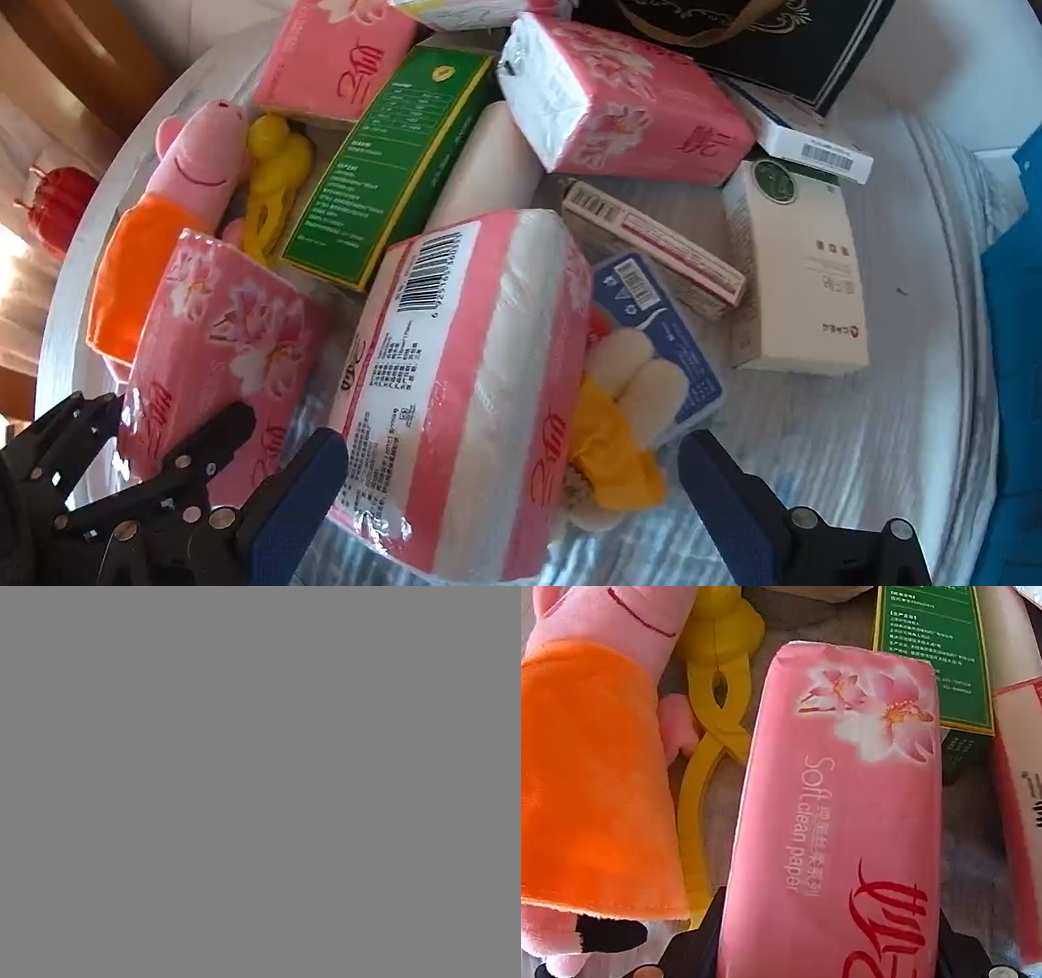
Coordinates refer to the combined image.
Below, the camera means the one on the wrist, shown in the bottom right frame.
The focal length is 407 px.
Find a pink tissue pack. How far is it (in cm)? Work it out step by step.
Pixel: (824, 877)
Endpoints: (730, 867), (939, 894)
Apparent span = √((939 - 730)² + (894 - 867)²) = 211 px
Actual span ≈ 4.5 cm
Depth = focal length × actual span / apparent span = 407 × 4.5 / 211 = 8.7 cm
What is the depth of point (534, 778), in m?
0.101
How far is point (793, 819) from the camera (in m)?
0.085
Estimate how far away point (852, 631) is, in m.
0.224
